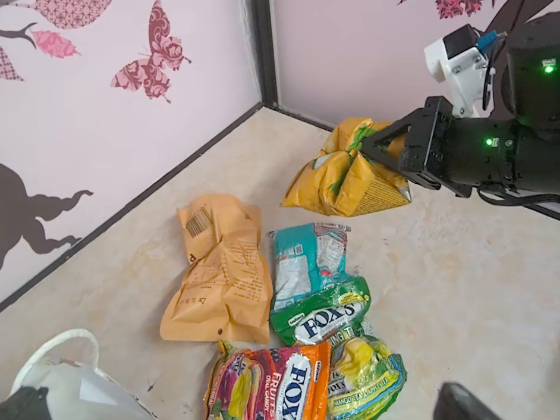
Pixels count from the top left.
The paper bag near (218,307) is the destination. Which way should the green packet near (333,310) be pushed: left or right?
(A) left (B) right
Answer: A
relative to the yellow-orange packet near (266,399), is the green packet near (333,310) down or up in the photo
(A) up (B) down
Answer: A
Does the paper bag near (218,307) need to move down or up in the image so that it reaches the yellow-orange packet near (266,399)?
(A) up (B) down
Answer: B
